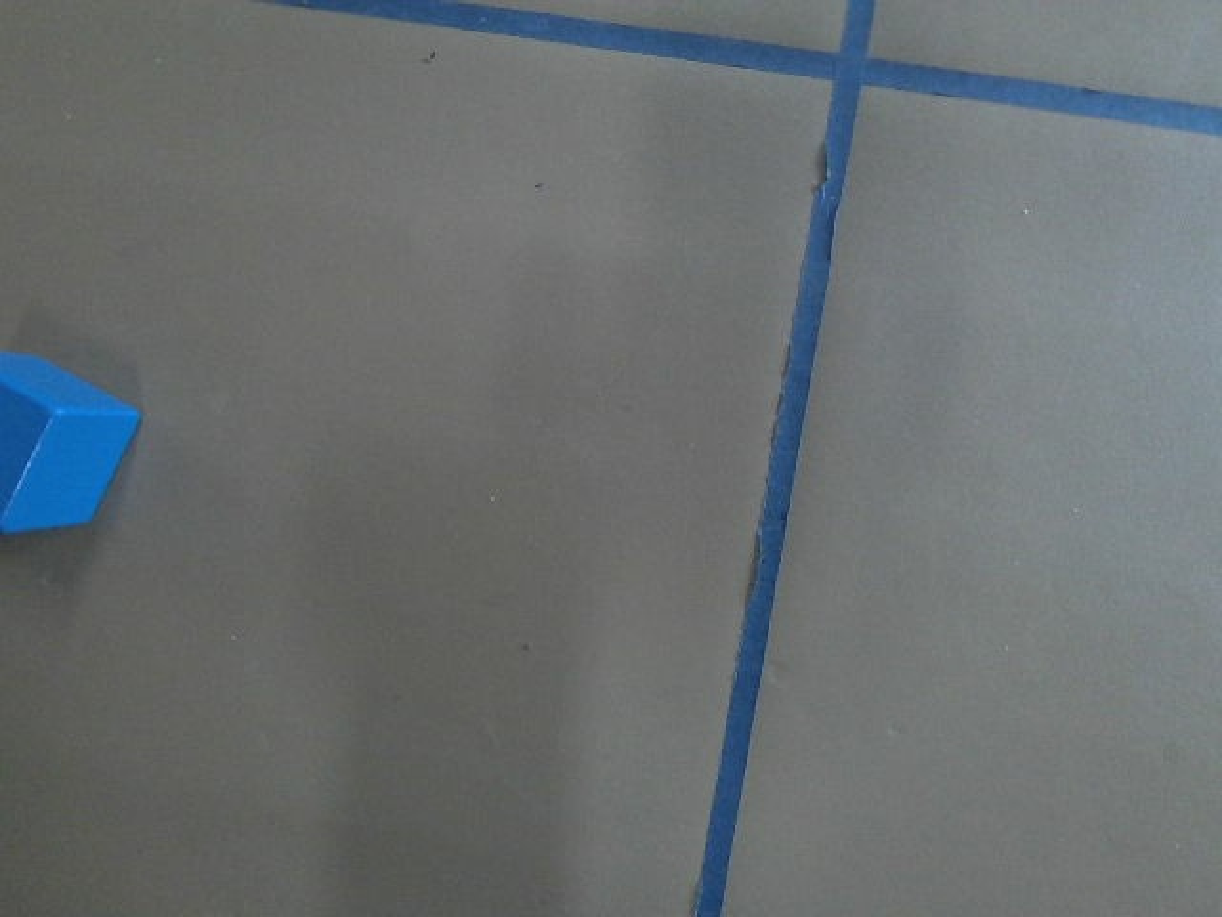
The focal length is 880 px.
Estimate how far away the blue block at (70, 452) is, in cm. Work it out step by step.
Actual span ≈ 5.7 cm
Edge pixels: (70, 375), (70, 524)
Apparent span = 524 - 375 = 149 px
Distance from the camera = focal length · actual span / apparent span = 880 · 5.7 / 149 = 33.7 cm
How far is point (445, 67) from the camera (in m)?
0.339
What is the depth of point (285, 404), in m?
0.344
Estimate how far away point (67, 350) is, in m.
0.349
